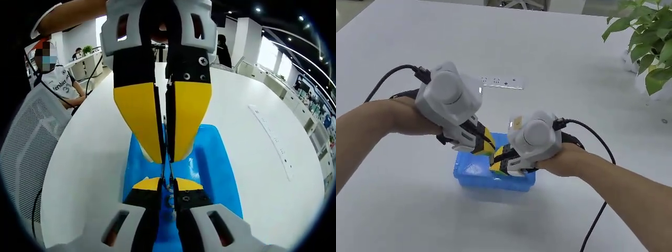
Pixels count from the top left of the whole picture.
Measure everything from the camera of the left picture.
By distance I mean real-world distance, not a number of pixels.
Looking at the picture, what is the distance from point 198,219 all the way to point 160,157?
43mm

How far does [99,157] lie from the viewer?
0.162m

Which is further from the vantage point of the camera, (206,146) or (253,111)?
(253,111)

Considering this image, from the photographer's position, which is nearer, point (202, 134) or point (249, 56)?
point (202, 134)

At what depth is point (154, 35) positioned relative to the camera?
76 mm

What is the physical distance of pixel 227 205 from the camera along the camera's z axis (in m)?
0.093

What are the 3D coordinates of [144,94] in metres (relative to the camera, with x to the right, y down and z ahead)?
(-0.011, -0.016, 0.049)

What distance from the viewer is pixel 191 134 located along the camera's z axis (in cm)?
6.0

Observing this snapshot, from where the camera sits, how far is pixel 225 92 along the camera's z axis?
0.368 m

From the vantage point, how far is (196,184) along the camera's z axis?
0.086 m

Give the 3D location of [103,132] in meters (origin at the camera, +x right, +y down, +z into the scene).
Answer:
(-0.138, 0.009, 0.202)

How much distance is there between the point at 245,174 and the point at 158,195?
172 millimetres

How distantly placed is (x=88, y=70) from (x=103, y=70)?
23.89 inches

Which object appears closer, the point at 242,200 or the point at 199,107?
the point at 199,107

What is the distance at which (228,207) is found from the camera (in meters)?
0.090

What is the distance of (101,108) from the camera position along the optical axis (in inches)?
10.08

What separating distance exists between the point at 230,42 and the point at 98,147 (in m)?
4.784
